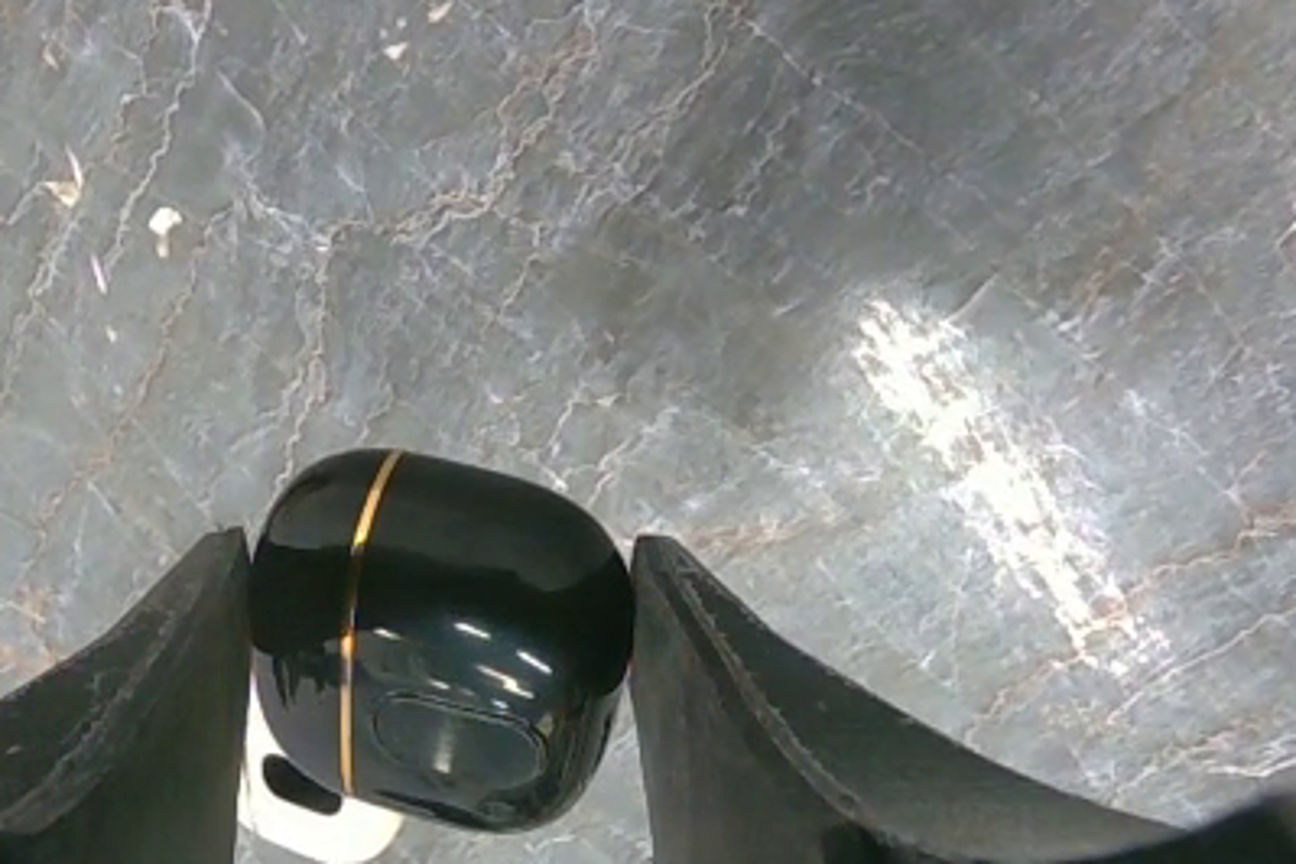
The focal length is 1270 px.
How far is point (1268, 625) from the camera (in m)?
0.177
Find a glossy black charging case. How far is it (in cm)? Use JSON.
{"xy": [440, 602], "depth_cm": 13.7}
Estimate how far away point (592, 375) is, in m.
0.213
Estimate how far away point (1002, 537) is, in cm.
19.0
